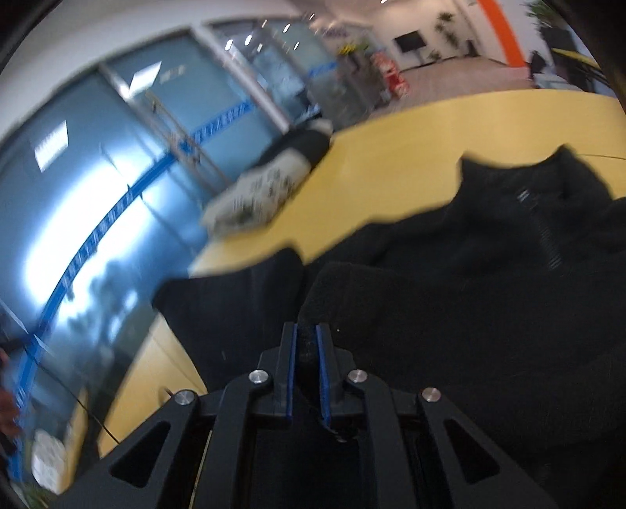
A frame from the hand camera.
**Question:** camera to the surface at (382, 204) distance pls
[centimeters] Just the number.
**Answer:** 32.6

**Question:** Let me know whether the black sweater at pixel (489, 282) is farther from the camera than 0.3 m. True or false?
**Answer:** false

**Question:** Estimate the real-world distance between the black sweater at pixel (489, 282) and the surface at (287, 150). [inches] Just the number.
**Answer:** 21.3

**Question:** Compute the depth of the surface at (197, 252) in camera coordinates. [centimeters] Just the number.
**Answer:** 163.2

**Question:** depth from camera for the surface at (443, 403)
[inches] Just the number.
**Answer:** 2.4

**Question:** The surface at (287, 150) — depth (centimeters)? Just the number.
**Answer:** 55.2

